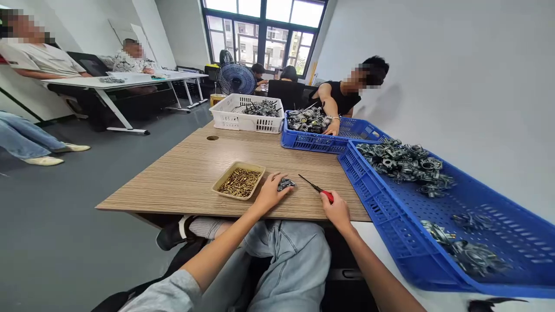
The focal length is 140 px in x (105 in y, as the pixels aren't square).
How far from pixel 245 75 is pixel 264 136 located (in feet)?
4.21

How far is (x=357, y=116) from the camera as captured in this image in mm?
1372

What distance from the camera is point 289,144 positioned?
724 millimetres

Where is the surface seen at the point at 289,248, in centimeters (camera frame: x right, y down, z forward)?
(2.5, 34.7, 38.5)

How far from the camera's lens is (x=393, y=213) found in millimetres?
404

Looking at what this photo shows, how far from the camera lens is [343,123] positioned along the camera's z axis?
1.13 meters

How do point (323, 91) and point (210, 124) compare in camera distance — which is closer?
point (210, 124)

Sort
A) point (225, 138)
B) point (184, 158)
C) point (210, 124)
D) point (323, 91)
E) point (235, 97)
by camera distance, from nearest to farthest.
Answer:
point (184, 158) < point (225, 138) < point (210, 124) < point (323, 91) < point (235, 97)

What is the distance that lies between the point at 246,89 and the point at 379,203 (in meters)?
1.81

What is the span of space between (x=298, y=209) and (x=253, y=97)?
1266 mm

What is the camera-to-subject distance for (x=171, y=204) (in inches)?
15.76

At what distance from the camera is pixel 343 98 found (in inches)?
46.09

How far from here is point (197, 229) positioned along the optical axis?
0.49 m

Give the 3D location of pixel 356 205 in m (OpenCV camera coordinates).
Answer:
(0.272, 0.237, 0.492)

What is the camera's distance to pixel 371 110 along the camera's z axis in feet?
3.88

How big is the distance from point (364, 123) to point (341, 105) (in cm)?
37.2

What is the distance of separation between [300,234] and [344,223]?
140 mm

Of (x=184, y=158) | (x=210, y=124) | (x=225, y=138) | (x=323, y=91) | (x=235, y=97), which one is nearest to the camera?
(x=184, y=158)

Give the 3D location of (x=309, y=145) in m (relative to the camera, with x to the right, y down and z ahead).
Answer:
(0.159, -0.067, 0.741)

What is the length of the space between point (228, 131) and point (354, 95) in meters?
1.10

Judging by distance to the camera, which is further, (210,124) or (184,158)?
(210,124)

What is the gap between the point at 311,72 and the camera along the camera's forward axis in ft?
11.81

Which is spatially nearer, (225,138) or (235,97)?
(225,138)
